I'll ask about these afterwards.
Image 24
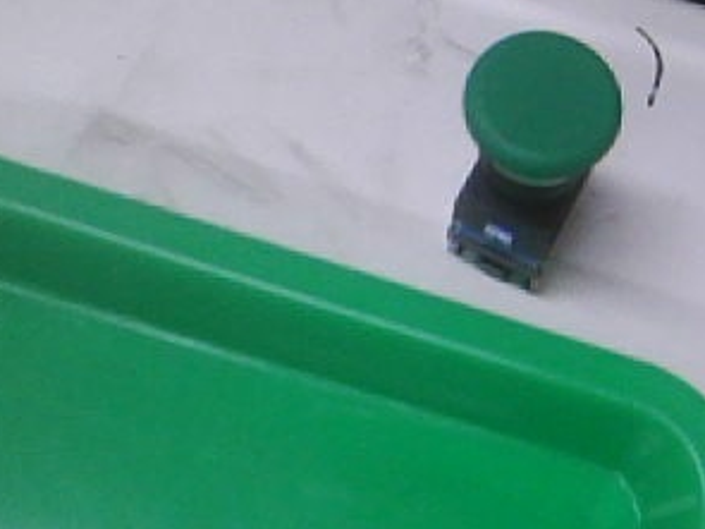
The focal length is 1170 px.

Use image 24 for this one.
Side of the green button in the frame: right.
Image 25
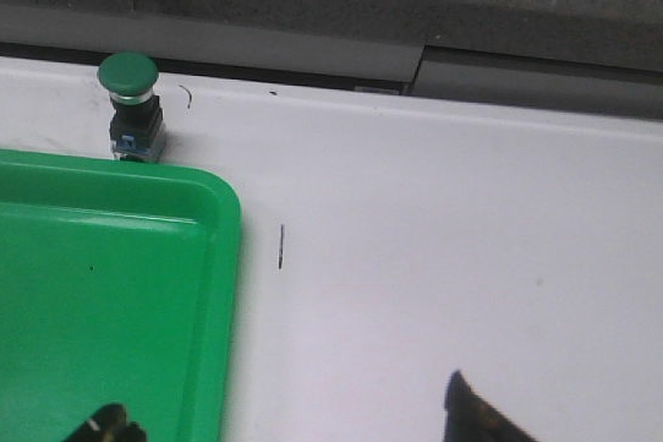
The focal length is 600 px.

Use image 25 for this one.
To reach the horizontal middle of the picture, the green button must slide right.
